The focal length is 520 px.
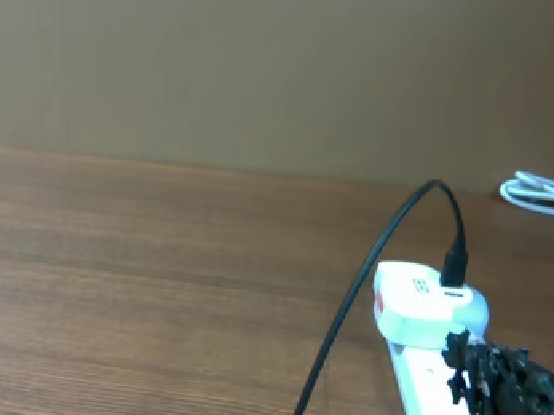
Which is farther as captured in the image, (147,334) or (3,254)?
(3,254)

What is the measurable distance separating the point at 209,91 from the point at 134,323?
12.05 inches

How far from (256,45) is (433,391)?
39.2cm

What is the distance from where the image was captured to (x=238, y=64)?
0.572 metres

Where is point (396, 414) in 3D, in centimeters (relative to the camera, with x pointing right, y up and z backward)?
(7.3, -12.8, -33.5)

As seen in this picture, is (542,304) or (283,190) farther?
(283,190)

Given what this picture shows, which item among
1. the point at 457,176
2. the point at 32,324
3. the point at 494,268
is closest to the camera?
the point at 32,324

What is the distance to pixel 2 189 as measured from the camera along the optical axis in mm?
513

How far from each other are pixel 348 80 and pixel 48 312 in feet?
1.289

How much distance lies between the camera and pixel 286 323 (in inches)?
15.54

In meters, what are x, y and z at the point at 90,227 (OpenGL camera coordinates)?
(-0.175, -0.019, -0.471)

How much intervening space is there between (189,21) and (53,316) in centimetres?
34.3

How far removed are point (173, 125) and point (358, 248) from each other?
0.861 feet

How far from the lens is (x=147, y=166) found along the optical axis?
60.1cm

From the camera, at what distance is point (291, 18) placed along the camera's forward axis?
0.550 m

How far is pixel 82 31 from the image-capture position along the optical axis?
0.550 m

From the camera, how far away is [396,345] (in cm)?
36.7

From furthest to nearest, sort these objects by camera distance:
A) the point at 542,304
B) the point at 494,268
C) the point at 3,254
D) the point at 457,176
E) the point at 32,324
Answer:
the point at 457,176
the point at 494,268
the point at 542,304
the point at 3,254
the point at 32,324

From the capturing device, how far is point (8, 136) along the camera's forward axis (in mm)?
607

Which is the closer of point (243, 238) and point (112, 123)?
point (243, 238)

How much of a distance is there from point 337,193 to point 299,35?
7.14 inches

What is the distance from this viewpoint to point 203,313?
1.281 ft

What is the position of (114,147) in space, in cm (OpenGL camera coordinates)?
(-20.0, 7.3, -61.6)
